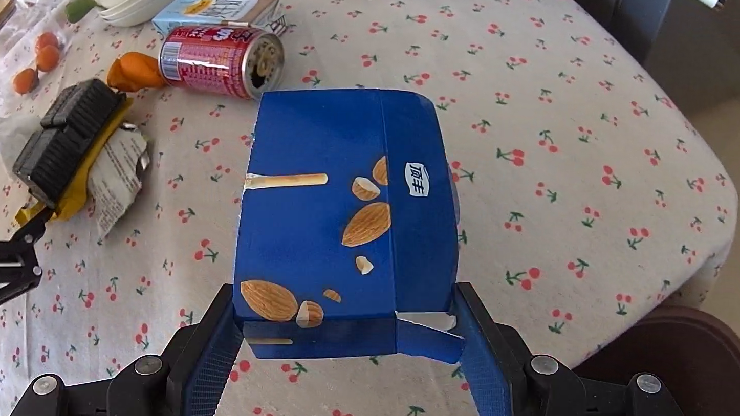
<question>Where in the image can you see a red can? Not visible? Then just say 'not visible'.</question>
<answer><222, 61></answer>
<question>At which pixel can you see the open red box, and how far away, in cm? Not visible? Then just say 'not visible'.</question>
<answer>not visible</answer>
